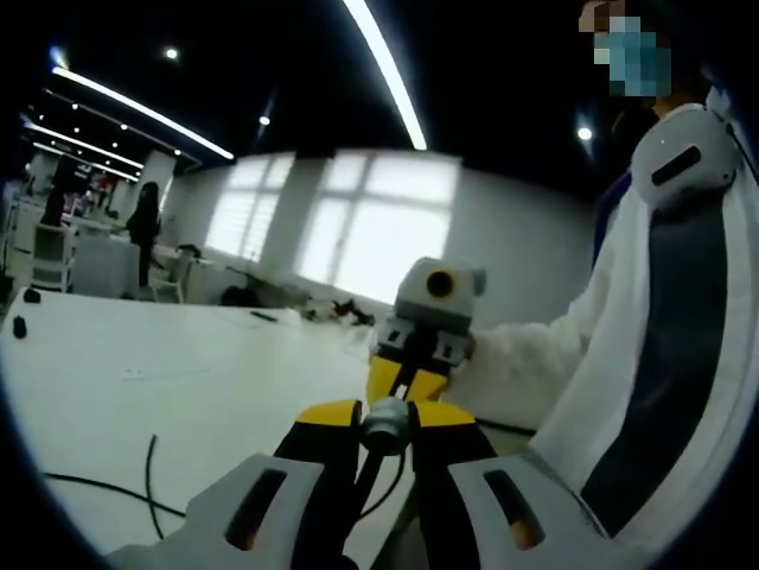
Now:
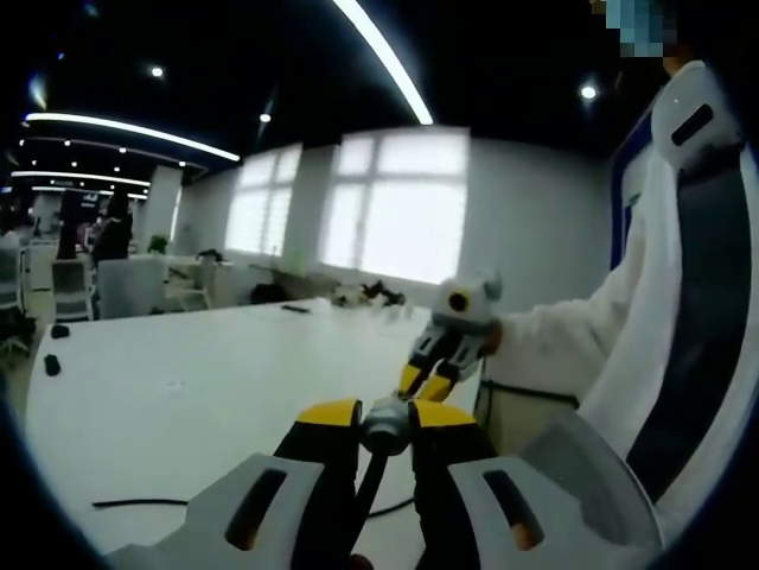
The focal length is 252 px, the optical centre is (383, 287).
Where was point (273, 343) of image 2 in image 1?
[235, 347]
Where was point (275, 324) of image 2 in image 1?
[243, 328]
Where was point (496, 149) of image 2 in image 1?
[485, 181]
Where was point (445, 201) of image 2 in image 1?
[428, 227]
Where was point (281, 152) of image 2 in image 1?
[274, 158]
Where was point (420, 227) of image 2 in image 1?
[399, 251]
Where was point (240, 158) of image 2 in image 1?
[233, 157]
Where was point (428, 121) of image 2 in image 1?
[422, 146]
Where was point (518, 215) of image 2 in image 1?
[499, 249]
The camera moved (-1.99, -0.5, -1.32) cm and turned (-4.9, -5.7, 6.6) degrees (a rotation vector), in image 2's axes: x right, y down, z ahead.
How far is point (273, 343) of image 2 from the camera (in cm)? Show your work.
Match in image 1: (235, 347)
Lens distortion: too large to triangulate
Depth ≈ 83.4 cm
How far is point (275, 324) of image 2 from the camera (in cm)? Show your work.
Match in image 1: (243, 328)
Lens distortion: too large to triangulate
Depth ≈ 105.1 cm
